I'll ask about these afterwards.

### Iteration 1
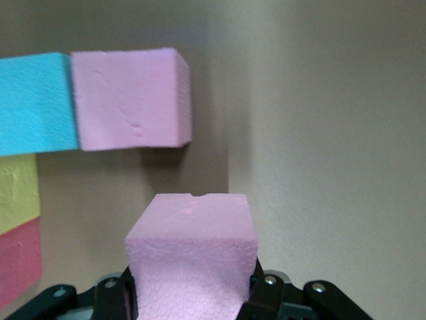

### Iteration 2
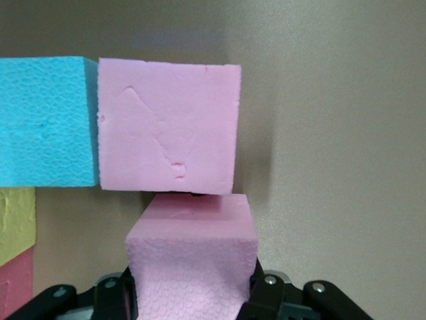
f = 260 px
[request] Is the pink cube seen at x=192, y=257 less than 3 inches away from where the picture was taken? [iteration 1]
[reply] nope
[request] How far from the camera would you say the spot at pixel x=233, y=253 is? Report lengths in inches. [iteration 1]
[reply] 4.5 inches
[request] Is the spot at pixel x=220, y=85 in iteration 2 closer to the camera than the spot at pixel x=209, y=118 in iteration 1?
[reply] yep
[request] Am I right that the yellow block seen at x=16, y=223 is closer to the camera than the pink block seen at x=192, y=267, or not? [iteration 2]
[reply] nope
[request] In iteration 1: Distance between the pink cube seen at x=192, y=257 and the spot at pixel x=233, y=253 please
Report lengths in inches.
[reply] 0.7 inches
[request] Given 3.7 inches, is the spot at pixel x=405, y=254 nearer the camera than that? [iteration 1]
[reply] nope
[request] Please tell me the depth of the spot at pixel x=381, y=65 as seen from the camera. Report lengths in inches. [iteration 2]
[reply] 6.6 inches
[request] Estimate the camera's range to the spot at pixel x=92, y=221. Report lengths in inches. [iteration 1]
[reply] 9.2 inches
